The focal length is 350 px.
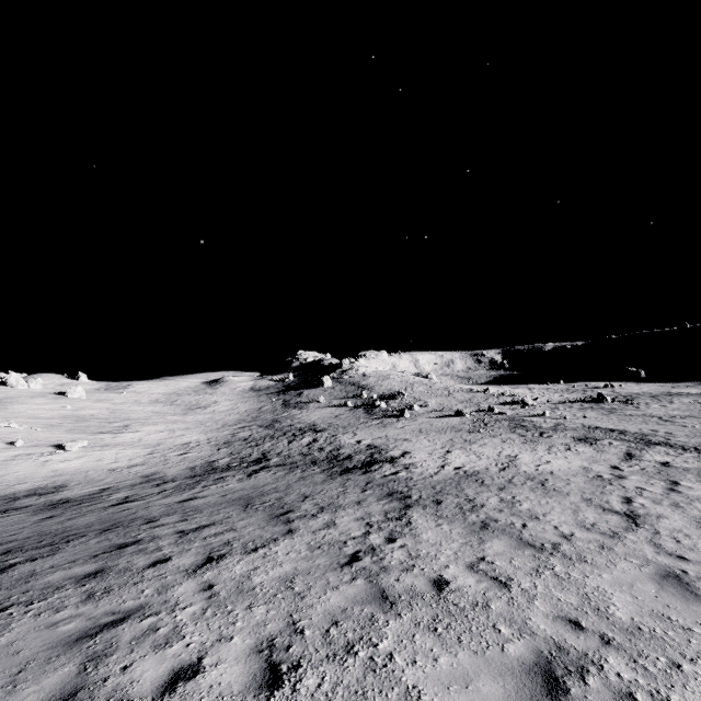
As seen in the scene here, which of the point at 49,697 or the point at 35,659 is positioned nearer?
the point at 49,697

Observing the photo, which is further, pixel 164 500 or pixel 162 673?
pixel 164 500

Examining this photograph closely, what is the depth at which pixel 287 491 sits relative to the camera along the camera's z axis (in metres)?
14.4

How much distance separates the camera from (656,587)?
5957 mm

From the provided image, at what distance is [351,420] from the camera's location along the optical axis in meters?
47.3

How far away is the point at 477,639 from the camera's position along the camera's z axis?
4.64 m

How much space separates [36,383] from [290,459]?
260ft

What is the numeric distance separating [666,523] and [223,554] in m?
11.1

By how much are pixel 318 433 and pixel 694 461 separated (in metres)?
29.1

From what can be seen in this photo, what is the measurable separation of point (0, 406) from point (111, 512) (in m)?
55.7

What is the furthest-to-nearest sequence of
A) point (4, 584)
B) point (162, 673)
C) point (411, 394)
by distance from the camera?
point (411, 394)
point (4, 584)
point (162, 673)

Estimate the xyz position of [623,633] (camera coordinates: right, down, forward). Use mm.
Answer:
(3676, 3809, 4715)

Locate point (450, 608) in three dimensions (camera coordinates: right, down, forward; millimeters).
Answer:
(1538, 3959, 5379)

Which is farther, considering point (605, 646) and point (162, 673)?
point (605, 646)

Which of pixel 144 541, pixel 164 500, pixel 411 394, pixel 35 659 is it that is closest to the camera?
pixel 35 659

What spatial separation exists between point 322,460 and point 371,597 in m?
17.9

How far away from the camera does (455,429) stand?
110 feet

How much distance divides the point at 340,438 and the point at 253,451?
26.3ft

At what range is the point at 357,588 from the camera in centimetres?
605

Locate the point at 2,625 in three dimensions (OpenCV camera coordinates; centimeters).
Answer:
(-519, 411, 523)

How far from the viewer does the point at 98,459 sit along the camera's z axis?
28.0m

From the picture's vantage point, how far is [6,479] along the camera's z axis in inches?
853

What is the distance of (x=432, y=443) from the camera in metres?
27.3
